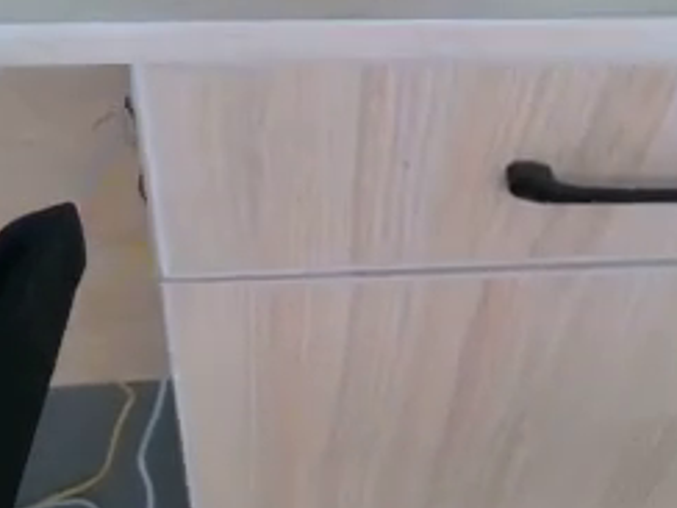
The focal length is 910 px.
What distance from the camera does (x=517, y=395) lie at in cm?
56.6

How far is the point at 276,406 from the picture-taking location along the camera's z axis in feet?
1.808

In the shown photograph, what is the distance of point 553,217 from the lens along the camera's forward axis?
44.8 centimetres

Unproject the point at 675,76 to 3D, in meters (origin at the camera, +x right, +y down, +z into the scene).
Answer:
(0.148, -0.077, 0.391)

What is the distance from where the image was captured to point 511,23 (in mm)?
361

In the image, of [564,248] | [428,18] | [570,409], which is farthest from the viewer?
[570,409]

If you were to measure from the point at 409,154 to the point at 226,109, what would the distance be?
0.277 feet

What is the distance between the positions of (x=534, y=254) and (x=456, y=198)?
0.064m

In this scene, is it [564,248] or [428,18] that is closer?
[428,18]

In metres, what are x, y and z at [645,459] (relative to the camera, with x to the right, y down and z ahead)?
(0.226, 0.149, 0.649)

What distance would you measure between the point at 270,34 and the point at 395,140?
3.06 inches

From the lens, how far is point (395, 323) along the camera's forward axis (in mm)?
500

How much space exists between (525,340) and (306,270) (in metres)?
0.145

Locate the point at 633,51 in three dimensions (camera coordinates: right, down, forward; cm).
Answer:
(12.4, -8.3, 37.4)

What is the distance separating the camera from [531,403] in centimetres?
57.6

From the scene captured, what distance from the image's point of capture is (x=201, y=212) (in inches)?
16.77

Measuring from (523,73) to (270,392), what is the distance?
0.823ft

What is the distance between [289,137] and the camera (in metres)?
0.396

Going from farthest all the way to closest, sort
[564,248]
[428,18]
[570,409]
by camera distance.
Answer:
[570,409], [564,248], [428,18]

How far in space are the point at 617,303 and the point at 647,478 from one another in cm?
23.1

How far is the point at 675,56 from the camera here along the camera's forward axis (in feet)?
1.237
